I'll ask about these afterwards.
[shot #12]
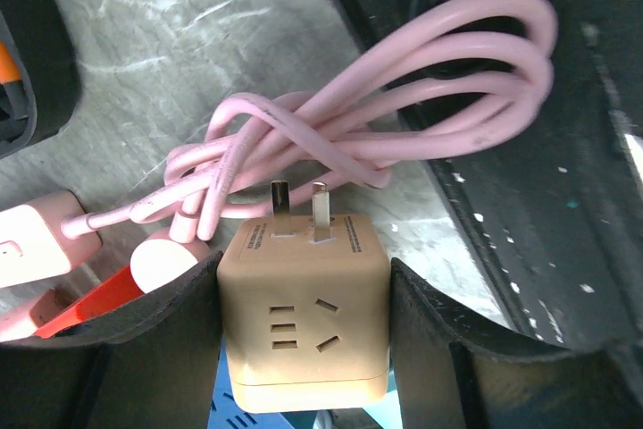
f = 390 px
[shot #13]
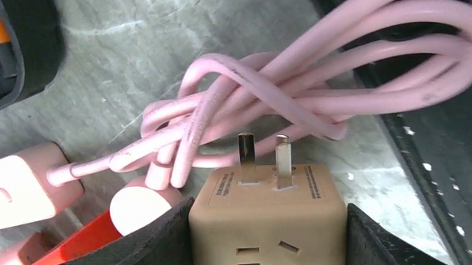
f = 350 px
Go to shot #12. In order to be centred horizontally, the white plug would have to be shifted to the right.
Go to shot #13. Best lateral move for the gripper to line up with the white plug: left.
